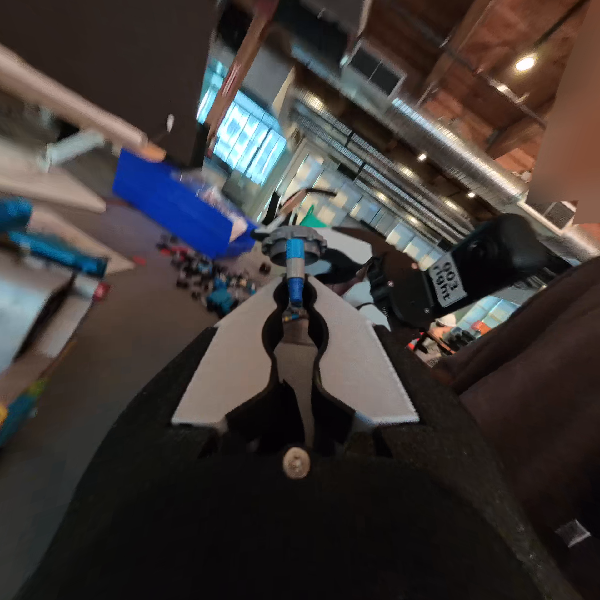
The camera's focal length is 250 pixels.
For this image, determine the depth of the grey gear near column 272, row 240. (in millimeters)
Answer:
around 139 millimeters
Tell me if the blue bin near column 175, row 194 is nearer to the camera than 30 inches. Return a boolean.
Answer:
true
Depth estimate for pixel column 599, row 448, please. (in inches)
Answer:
around 6.4 inches
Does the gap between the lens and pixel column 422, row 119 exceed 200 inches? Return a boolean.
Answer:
false
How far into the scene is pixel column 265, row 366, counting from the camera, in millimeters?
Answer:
around 78 millimeters
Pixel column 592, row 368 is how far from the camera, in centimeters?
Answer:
around 19.9 centimeters
